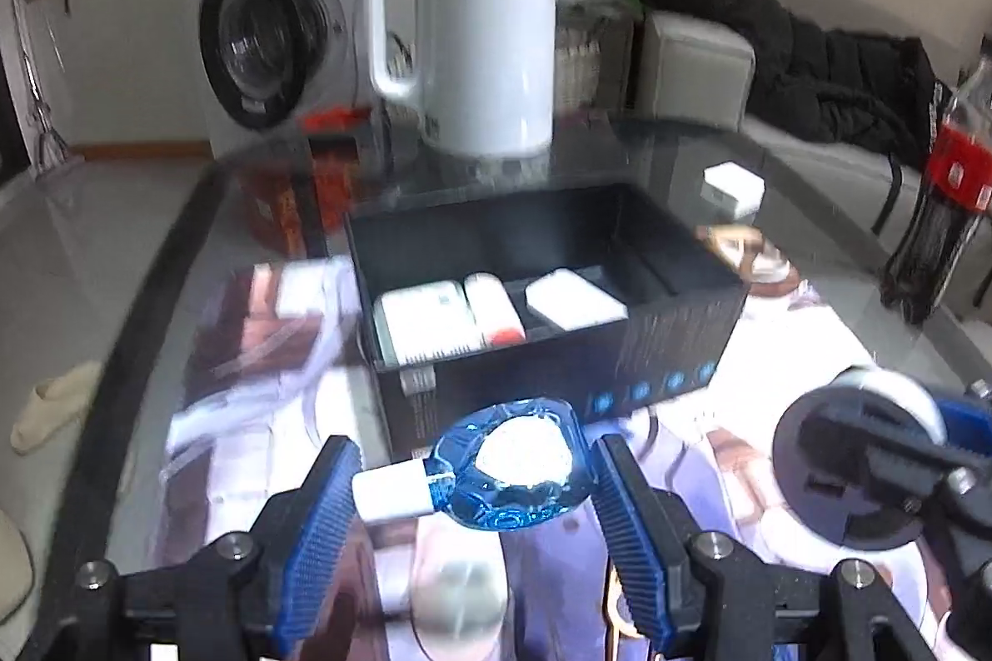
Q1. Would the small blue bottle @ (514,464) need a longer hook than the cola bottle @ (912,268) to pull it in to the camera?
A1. no

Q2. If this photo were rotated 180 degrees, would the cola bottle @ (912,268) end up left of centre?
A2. yes

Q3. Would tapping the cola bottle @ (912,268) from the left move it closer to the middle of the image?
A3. no

